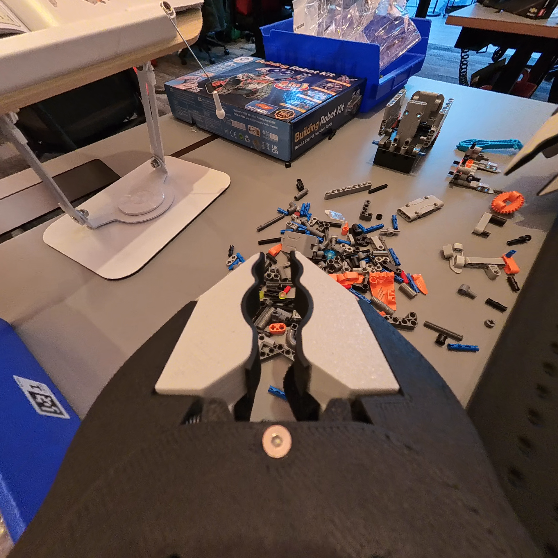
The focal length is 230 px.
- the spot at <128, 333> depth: 22.8 centimeters.
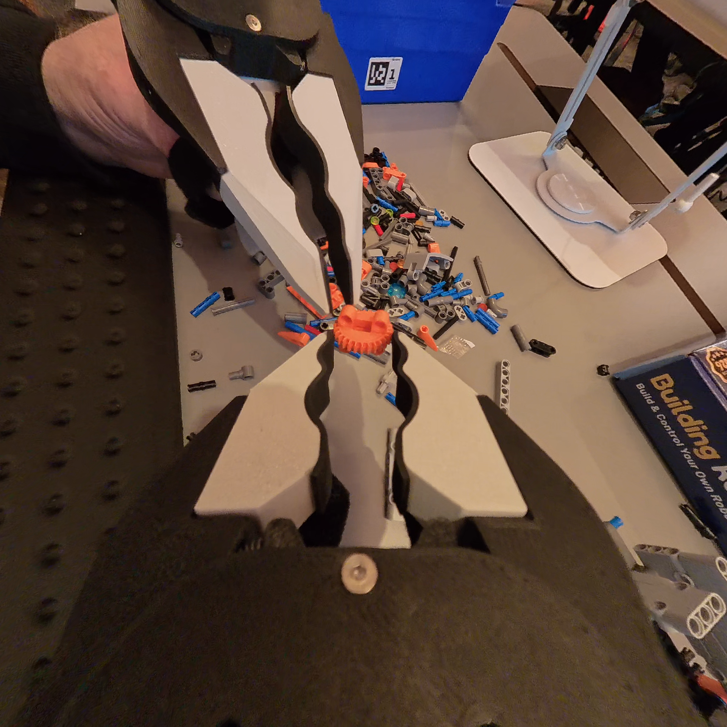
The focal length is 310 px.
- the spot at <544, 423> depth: 23.9 centimeters.
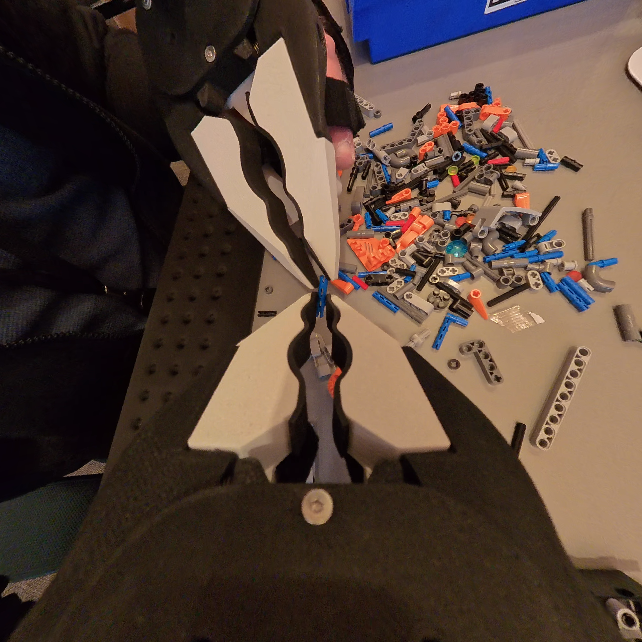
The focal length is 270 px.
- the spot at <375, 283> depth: 22.2 centimeters.
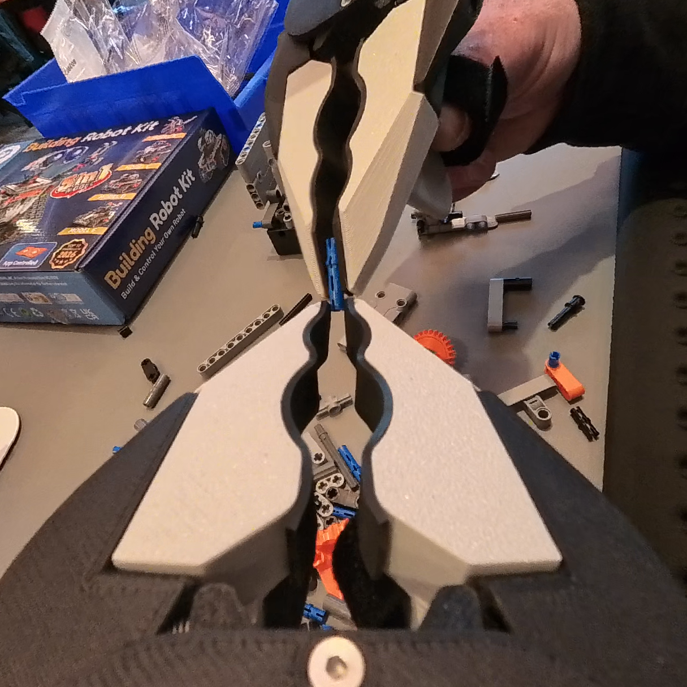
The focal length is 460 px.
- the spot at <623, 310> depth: 23.8 centimeters.
